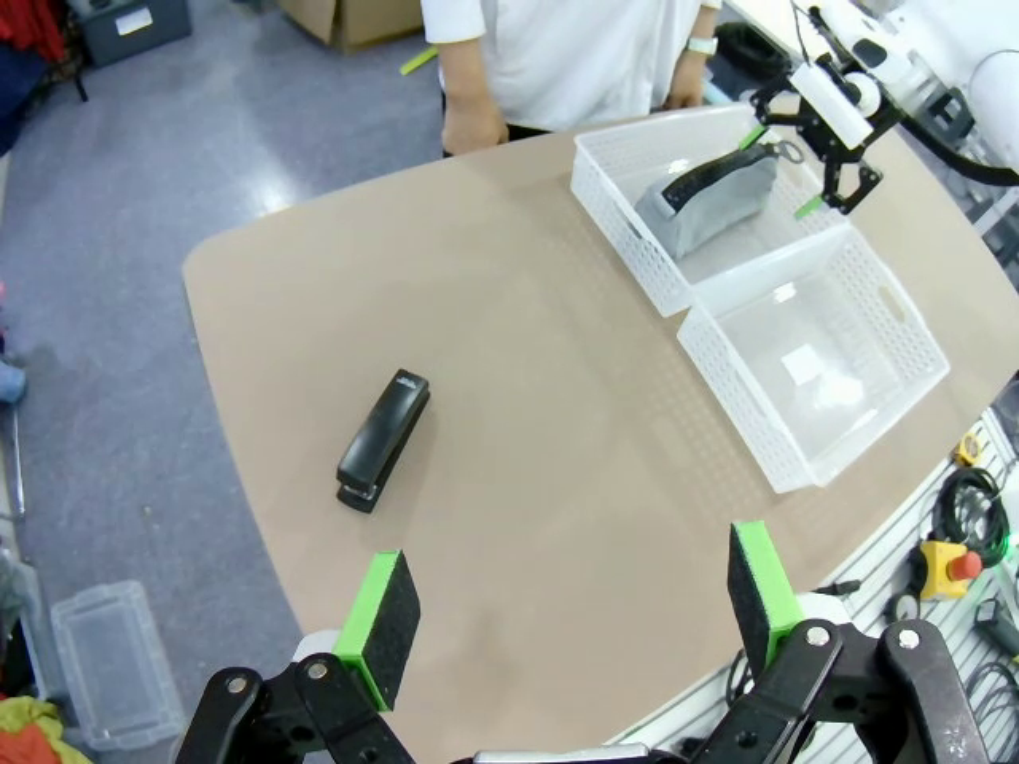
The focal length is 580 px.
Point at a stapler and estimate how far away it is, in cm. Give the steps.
Position in the image: (384, 440)
Opposite edges: (346, 505), (412, 374)
Apparent size = sqrt((412 - 346)^2 + (505 - 374)^2) = 147 px
Actual size: about 12.0 cm
Depth = focal length * actual size / apparent size = 580 * 12.0 / 147 = 47.3 cm
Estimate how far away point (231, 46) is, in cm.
200.8
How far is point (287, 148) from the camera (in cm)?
178.4
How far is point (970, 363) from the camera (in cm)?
65.3
